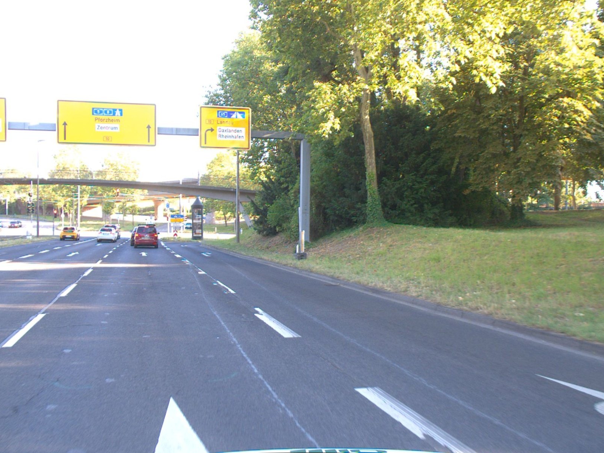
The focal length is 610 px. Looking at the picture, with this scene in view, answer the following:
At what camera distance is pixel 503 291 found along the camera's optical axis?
12247 mm

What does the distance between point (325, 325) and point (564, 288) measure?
196 inches

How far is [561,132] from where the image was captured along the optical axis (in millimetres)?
27910

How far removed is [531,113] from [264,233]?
69.4 feet

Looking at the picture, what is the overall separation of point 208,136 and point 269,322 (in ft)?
68.3

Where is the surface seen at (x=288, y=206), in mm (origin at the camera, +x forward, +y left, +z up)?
(39553, 890, 1241)

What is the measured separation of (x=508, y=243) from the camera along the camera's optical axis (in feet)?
60.9

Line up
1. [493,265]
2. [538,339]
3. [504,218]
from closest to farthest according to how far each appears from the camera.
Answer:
1. [538,339]
2. [493,265]
3. [504,218]

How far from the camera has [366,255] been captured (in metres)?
22.9

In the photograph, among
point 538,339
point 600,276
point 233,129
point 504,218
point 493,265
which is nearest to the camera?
point 538,339

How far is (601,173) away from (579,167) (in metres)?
1.06

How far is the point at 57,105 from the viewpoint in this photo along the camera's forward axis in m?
28.2

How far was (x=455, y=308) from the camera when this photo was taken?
36.8 ft

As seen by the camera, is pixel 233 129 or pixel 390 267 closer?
pixel 390 267

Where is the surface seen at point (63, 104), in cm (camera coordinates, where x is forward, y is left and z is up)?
(2822, 1103, 539)

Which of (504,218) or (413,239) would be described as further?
(504,218)

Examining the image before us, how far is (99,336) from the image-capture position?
28.7ft

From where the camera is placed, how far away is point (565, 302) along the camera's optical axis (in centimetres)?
1067

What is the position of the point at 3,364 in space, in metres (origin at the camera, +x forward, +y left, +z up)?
(6.94, 3.38, -1.49)

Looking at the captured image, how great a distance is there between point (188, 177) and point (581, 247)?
5781 cm

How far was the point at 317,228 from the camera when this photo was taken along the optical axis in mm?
33629

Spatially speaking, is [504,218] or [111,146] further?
[504,218]

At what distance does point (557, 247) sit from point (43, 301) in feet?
41.7
